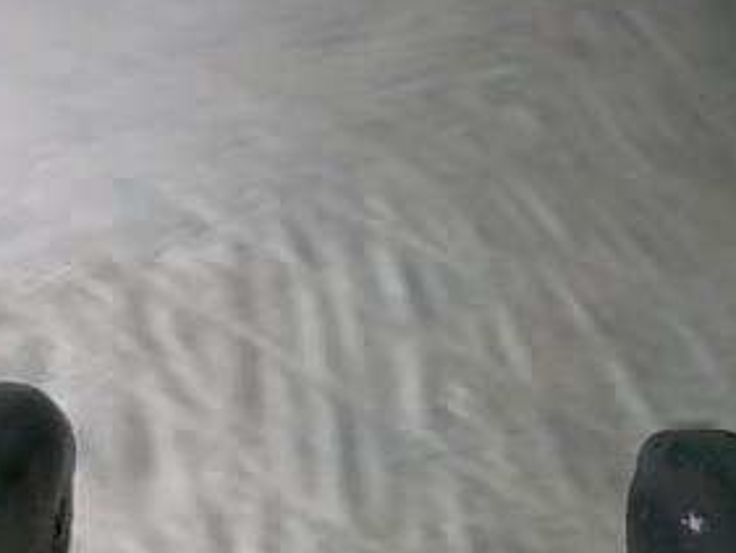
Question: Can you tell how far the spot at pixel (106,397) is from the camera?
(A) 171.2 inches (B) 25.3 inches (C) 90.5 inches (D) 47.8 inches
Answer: B

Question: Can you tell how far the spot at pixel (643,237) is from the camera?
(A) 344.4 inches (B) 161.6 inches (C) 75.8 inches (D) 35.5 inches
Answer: D

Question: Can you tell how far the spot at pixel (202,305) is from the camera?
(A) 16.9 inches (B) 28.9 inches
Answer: B

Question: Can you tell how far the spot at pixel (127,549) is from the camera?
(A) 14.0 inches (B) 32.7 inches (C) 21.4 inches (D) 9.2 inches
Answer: C

